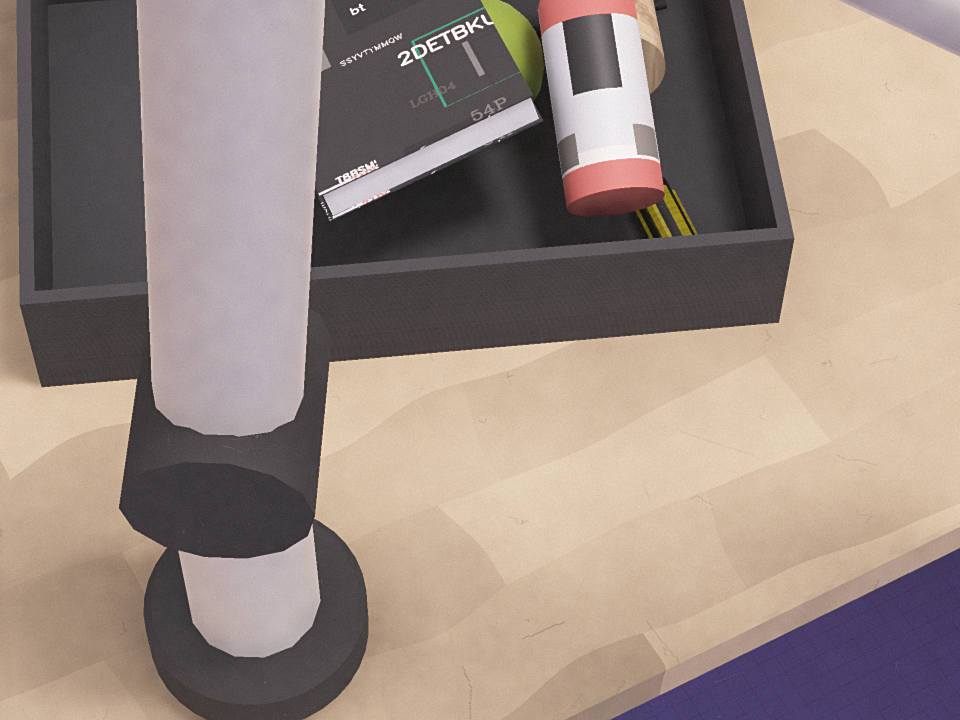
Query: Who's closer to the camera, the book seen at [410, 95] or the surface at [245, 154]?
Result: The surface at [245, 154]
Query: depth from camera for the surface at [879, 634]
Measure in meters.
Result: 2.25 m
Query: How far back from the lens is the surface at [616, 203]? Measure in meters.
Result: 1.28 m
Query: How far back from the lens is the surface at [691, 543]? Measure in meters.
Result: 1.24 m
Query: What depth would a depth sensor at the camera report for the surface at [136, 296]? Measure in meters.
Result: 1.23 m
